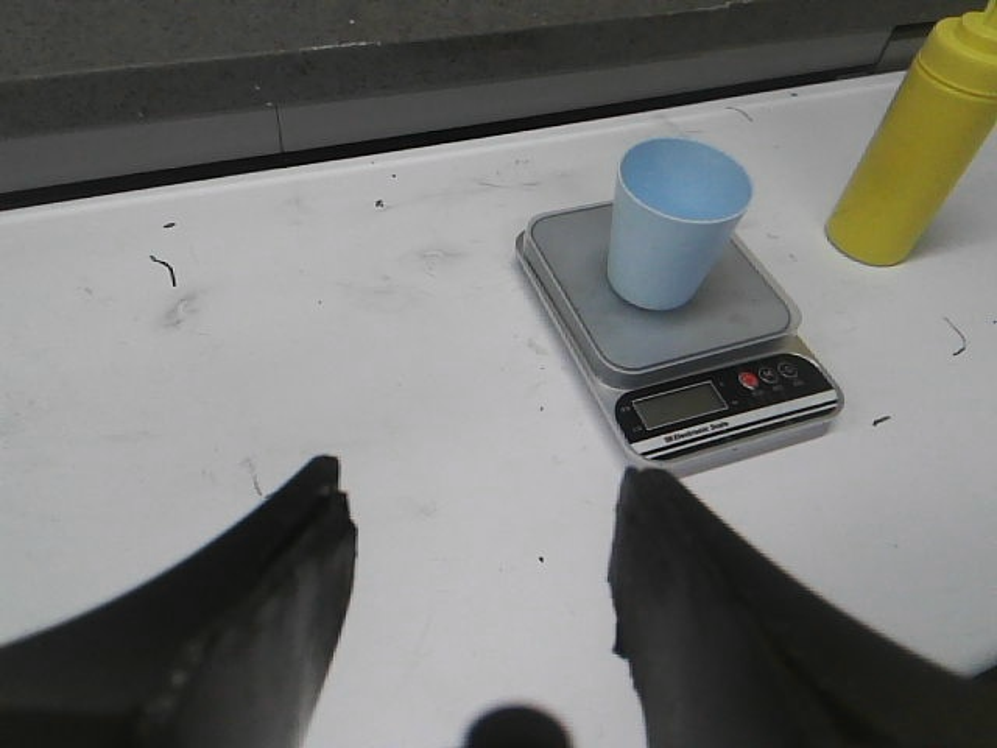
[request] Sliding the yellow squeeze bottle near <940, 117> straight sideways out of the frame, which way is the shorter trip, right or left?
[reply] right
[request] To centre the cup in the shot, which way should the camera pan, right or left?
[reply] right
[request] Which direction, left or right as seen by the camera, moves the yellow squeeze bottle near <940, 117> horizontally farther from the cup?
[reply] right
